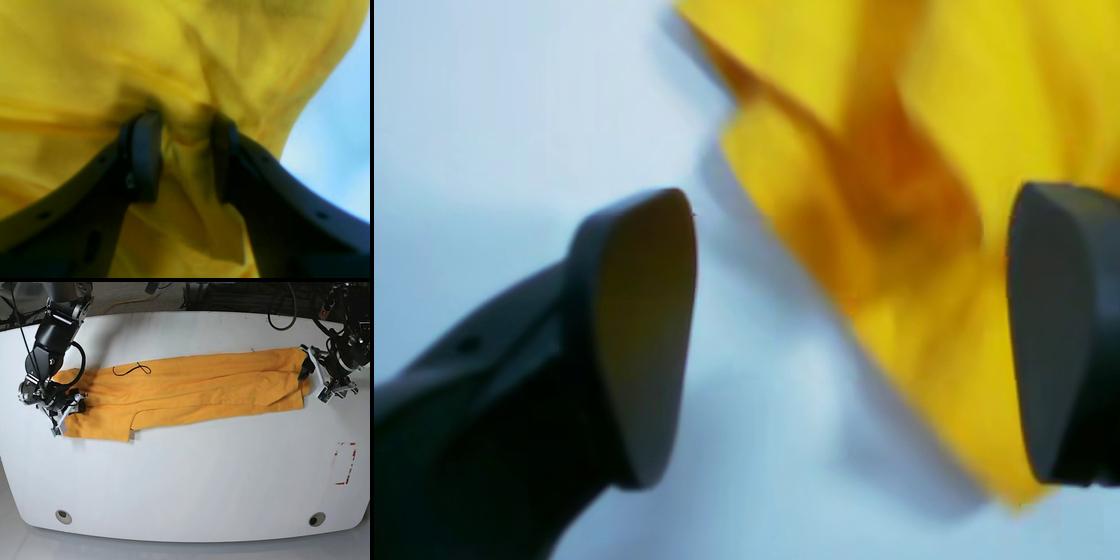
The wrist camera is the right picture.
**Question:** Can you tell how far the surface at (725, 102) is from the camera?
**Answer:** 21.6 cm

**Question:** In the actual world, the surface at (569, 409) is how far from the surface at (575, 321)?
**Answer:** 1.1 cm

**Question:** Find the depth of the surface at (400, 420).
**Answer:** 7.0 cm

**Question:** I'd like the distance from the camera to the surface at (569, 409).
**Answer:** 8.9 cm

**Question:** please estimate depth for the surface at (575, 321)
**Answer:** 8.5 cm

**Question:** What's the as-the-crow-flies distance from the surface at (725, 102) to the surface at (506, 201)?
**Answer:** 8.0 cm

